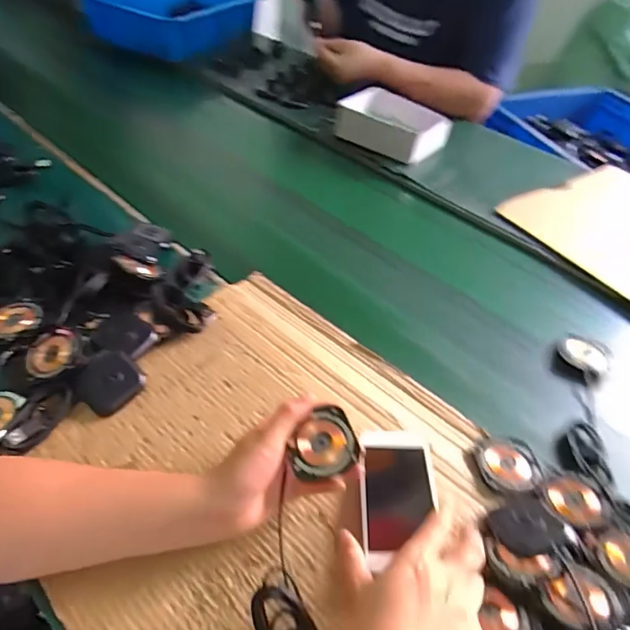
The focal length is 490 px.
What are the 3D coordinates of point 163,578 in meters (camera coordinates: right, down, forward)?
(-0.121, 0.210, 0.385)

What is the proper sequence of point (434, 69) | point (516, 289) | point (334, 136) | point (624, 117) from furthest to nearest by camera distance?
point (624, 117) > point (434, 69) > point (334, 136) > point (516, 289)

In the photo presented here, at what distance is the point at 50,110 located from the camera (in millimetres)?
1015

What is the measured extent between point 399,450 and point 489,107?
0.903m

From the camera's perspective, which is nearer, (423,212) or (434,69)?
(423,212)

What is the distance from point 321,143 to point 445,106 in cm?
32.2

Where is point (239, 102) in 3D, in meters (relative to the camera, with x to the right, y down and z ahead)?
(-0.167, -0.469, 1.080)

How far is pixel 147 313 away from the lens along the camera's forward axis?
0.560 meters

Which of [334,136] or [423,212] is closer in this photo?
[423,212]

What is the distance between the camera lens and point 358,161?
3.061 feet

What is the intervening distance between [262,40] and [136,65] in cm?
37.4

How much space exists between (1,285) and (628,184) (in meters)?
1.025

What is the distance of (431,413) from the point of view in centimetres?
52.7

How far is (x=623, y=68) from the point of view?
1621 millimetres

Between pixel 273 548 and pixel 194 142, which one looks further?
pixel 194 142

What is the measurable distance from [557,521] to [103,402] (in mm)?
437

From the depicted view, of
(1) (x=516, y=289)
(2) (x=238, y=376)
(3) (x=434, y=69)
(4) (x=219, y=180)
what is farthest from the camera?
(3) (x=434, y=69)

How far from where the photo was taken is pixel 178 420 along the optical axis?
0.486 metres

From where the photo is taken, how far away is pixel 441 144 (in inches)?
37.14

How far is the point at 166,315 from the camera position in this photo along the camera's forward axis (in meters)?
0.558

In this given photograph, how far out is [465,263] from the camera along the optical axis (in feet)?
2.304

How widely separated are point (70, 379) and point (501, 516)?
43.2 cm

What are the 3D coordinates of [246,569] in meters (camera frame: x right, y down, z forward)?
(-0.057, 0.211, 0.402)
